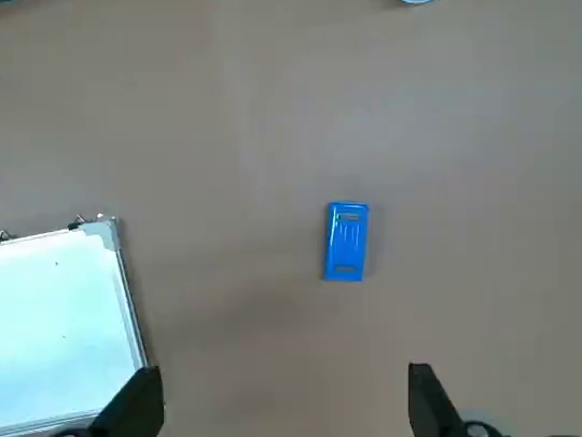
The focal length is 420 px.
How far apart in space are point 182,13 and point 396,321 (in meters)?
0.534

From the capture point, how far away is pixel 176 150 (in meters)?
0.607

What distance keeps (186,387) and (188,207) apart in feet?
0.904

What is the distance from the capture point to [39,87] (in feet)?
2.007

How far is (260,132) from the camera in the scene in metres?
0.597

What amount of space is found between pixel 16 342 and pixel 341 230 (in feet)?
1.697

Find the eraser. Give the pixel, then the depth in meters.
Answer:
[345, 241], 0.565 meters

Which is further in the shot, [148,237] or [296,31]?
[148,237]

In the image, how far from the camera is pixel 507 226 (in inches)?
23.04

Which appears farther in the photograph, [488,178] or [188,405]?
[188,405]

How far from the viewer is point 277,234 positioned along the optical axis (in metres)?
0.609

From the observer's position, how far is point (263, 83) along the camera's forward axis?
0.590 m

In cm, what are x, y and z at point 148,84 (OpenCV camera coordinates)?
(-20.2, -19.0, 60.1)

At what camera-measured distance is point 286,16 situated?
1.900ft

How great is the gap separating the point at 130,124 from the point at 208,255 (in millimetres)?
217

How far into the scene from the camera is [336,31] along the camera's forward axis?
57.6cm

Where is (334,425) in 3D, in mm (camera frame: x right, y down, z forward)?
(67, 317, 631)
